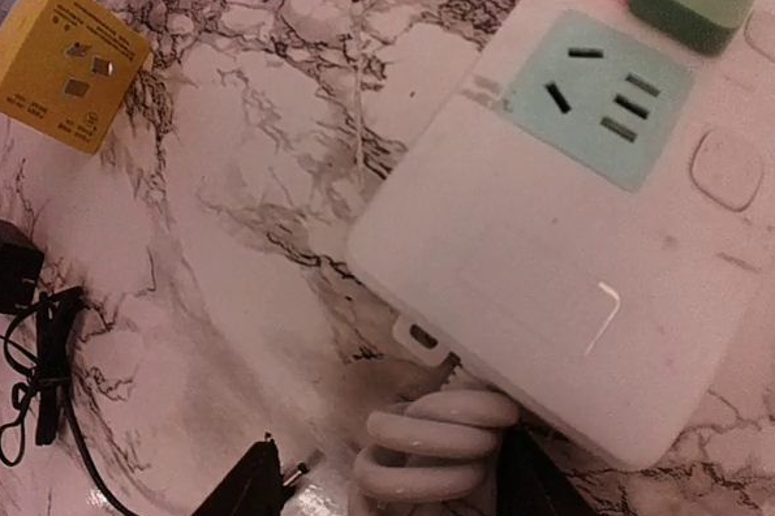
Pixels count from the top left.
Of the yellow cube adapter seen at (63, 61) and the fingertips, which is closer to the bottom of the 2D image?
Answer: the fingertips
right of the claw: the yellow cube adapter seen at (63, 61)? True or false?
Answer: false
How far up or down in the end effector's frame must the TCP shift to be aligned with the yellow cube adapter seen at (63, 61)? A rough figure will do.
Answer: up 9 centimeters
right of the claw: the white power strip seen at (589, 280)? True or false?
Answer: true
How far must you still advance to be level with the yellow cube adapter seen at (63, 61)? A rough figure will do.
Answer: 10 centimeters
